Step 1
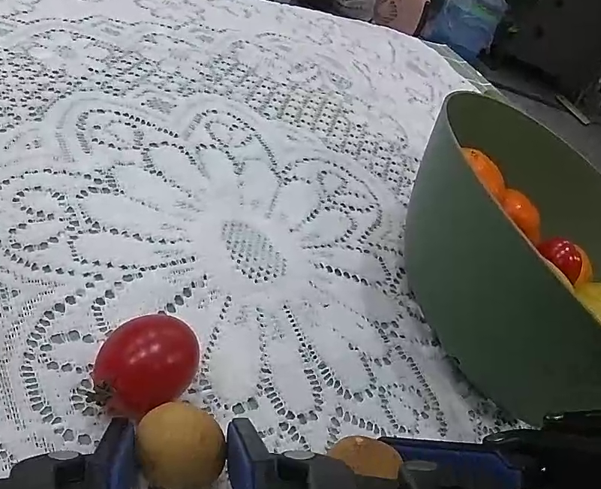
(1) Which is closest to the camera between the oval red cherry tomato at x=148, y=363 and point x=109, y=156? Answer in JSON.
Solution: {"result": "oval red cherry tomato at x=148, y=363"}
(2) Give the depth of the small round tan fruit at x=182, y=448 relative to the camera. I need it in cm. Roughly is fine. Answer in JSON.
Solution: {"result_cm": 14}
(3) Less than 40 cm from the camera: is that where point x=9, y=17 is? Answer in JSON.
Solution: {"result": true}
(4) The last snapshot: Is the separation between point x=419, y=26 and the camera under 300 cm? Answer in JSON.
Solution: {"result": true}
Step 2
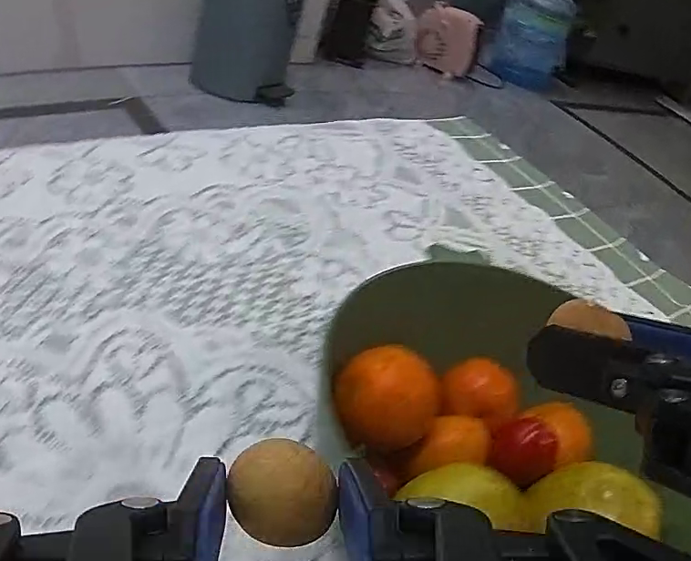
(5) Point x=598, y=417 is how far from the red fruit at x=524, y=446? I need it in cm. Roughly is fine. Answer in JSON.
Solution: {"result_cm": 7}
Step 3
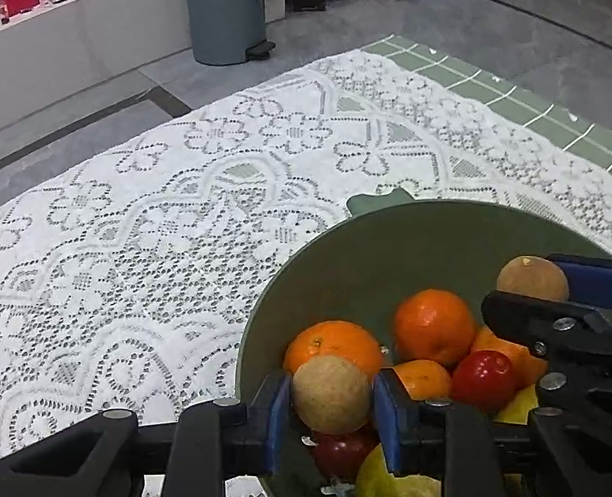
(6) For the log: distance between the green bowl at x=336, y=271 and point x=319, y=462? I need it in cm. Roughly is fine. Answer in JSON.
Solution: {"result_cm": 9}
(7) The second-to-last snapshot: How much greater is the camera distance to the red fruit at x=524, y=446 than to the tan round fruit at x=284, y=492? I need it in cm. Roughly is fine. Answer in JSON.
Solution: {"result_cm": 16}
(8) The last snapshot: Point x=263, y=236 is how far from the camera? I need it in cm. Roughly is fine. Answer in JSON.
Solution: {"result_cm": 36}
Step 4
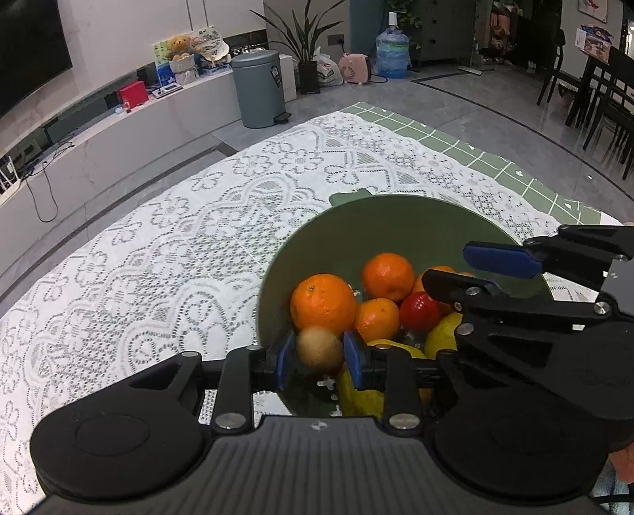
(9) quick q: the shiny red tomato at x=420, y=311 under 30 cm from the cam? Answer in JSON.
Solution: {"result": true}
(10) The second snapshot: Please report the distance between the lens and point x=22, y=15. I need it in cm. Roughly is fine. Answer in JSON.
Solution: {"result_cm": 141}
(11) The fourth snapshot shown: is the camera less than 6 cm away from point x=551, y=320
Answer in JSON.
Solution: {"result": false}
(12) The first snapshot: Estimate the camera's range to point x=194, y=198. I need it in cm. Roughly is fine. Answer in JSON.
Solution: {"result_cm": 26}
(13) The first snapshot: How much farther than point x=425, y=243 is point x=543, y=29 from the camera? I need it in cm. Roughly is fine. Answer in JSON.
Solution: {"result_cm": 247}
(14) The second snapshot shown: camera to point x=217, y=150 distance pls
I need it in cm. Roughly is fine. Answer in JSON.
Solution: {"result_cm": 54}
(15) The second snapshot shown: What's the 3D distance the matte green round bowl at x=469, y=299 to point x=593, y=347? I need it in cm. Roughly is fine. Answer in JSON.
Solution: {"result_cm": 17}
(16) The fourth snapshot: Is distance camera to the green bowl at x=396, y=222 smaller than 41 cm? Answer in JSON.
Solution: {"result": true}
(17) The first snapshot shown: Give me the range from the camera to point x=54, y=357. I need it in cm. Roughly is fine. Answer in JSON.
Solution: {"result_cm": 17}
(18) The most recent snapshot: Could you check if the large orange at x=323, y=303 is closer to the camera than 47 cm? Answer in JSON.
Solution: {"result": true}
